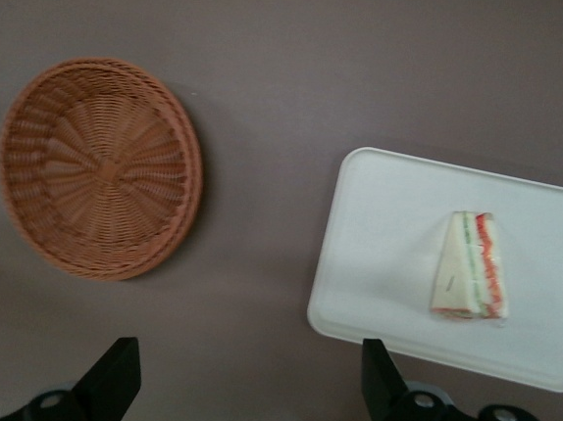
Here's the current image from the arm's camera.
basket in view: yes
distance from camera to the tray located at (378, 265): 51.5 centimetres
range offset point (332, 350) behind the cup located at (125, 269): not in view
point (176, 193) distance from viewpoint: 52.9 centimetres
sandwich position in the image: (470, 268)
